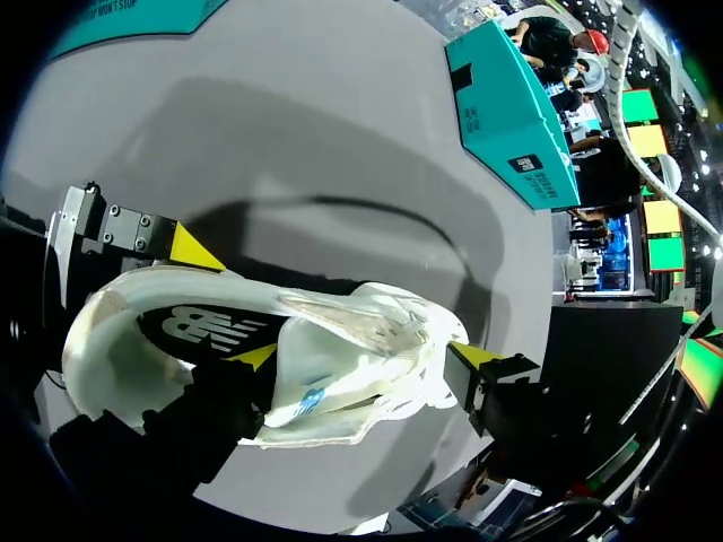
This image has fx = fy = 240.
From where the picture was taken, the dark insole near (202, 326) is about 10.5 cm away.
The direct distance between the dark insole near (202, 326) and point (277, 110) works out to 18.1 cm.
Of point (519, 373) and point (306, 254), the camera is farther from point (306, 254).
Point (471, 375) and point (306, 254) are 14.6 cm apart.
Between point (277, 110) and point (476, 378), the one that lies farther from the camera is point (277, 110).
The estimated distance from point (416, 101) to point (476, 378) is 32.7 cm.
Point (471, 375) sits 8.3 cm from the camera.
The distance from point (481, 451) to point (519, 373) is 55.2 cm.
